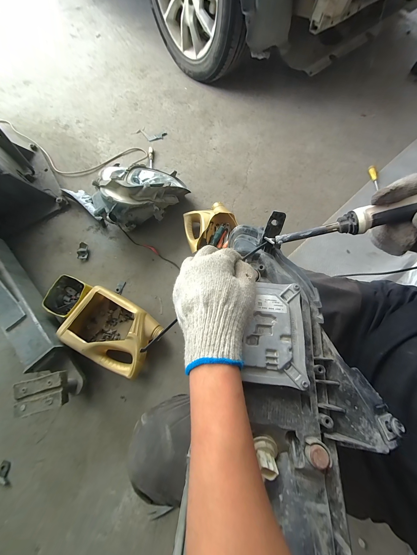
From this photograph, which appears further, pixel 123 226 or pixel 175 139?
pixel 175 139

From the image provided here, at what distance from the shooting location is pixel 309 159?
945mm

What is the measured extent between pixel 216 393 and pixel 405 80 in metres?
1.95

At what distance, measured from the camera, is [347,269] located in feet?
2.37

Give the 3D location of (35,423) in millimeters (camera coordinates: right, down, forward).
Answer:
(-565, 477, 635)

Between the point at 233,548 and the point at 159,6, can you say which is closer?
the point at 233,548

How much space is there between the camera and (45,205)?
2.917ft

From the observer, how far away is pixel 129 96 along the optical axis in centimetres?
118.5

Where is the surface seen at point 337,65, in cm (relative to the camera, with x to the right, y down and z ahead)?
(72.4, -119.0, 108.8)

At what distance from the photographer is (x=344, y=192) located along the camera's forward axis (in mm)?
868

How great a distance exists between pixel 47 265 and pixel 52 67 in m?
1.54

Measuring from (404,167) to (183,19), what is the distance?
1.34 meters

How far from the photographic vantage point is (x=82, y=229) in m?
0.88

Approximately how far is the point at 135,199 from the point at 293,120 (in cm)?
97.7

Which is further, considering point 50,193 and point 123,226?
point 50,193

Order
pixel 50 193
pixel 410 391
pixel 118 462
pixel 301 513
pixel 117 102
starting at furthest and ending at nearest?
pixel 117 102
pixel 50 193
pixel 118 462
pixel 410 391
pixel 301 513

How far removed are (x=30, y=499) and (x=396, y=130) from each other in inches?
81.99

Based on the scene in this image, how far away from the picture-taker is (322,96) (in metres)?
1.06

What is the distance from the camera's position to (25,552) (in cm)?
51.7

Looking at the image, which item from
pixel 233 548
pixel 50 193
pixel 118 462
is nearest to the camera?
pixel 233 548

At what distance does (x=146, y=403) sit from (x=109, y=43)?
2.30 metres

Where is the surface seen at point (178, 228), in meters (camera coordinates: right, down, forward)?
(-0.125, -0.207, 0.815)

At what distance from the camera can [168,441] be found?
11.03 inches
